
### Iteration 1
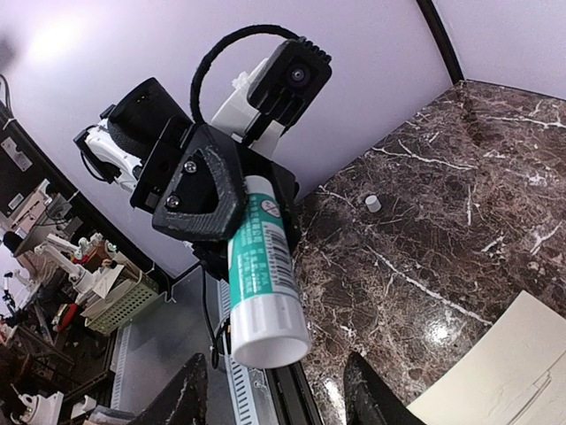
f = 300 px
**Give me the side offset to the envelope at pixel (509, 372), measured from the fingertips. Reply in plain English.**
Taken left-right from the claw, the envelope at pixel (509, 372) is located 244 mm right.

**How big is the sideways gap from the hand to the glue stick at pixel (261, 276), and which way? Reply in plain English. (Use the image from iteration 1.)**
Taken left-right from the claw, the glue stick at pixel (261, 276) is located 5 mm left.


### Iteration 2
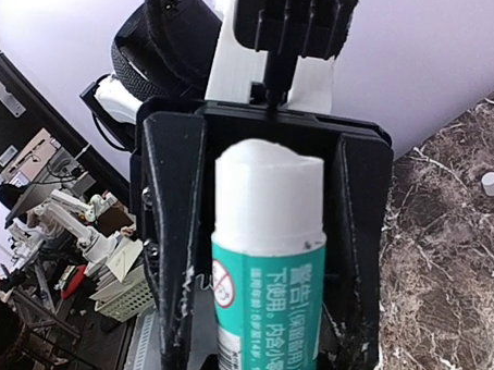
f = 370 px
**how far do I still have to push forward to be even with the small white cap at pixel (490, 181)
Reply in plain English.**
Along the gripper's pointing direction, the small white cap at pixel (490, 181) lies ahead of the fingertips by 324 mm.

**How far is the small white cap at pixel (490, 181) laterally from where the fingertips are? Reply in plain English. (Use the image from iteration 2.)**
Relative to the jaws, the side-to-side position of the small white cap at pixel (490, 181) is 292 mm right.

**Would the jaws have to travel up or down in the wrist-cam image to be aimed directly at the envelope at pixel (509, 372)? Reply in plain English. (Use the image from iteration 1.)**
To point right at the envelope at pixel (509, 372), the image-frame shift for the gripper is down.

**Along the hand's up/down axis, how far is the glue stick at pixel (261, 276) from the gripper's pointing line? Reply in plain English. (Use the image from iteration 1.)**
Aligning the fingers with the glue stick at pixel (261, 276), as seen in the wrist camera, takes a vertical move of 30 mm up.

